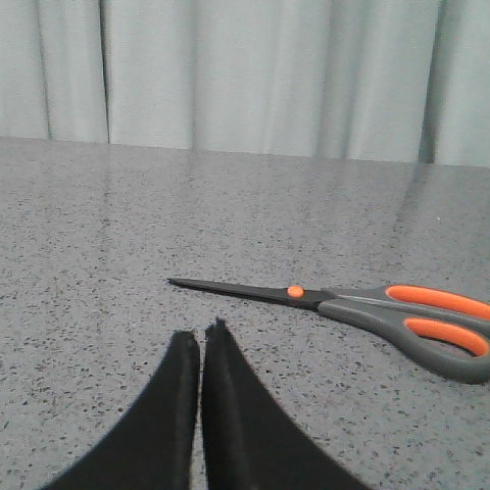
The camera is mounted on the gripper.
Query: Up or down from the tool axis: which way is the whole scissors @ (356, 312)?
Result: It's down.
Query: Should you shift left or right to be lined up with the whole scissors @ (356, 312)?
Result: I'm going with right.
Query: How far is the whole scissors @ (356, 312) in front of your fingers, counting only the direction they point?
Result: Estimated 16.1 centimetres.
